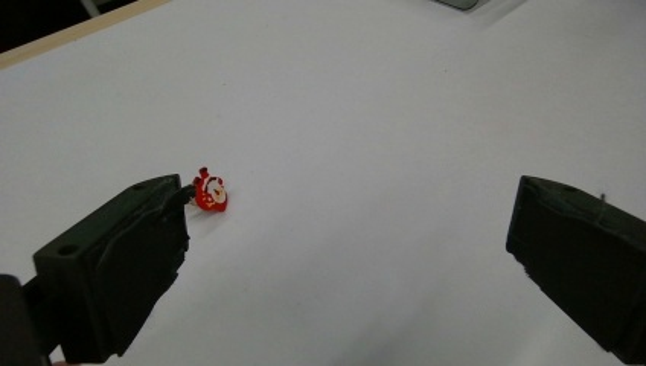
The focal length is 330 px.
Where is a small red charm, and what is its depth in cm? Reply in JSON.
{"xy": [209, 185], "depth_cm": 19.1}
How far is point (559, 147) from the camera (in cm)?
20.6
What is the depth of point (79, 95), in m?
0.289
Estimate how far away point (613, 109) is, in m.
0.221
